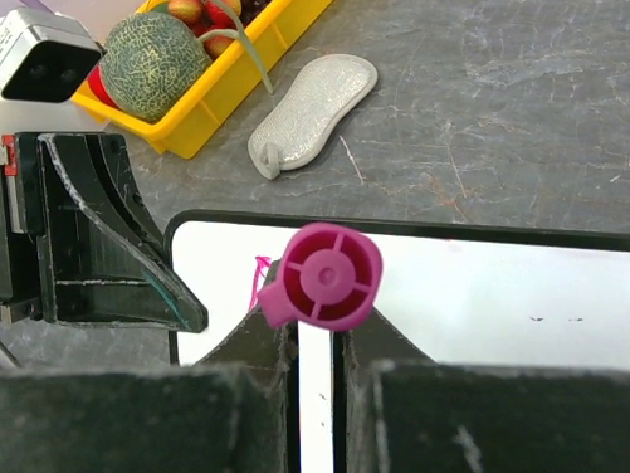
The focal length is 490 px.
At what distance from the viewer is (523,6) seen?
462 millimetres

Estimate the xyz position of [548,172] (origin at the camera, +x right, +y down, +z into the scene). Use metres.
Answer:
(0.174, -0.047, 0.359)

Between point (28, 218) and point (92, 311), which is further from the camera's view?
point (92, 311)

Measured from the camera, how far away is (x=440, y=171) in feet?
1.31

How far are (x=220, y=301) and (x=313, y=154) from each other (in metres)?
0.23

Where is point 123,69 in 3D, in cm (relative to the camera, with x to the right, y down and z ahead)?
(-18.8, -16.4, 48.0)

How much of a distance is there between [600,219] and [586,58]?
161 millimetres

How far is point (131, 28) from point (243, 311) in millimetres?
374

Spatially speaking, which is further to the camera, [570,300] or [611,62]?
[611,62]

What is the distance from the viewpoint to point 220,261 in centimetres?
24.1

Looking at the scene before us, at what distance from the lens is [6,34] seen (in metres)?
0.23

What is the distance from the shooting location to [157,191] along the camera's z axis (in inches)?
20.79

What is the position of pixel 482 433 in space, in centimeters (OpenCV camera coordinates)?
(1.3, 1.5, 3.7)

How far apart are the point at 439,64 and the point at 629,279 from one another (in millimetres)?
350

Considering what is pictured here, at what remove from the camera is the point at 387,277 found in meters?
0.20

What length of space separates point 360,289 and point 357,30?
0.52m

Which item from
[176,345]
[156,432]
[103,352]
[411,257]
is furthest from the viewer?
[103,352]

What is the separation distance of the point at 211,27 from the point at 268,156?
0.20m

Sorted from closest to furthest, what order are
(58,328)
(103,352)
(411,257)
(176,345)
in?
(411,257)
(176,345)
(103,352)
(58,328)

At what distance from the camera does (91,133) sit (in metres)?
0.27

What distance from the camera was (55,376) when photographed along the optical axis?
40 millimetres

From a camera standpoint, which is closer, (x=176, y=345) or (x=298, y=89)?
(x=176, y=345)

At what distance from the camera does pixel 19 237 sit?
0.25 meters
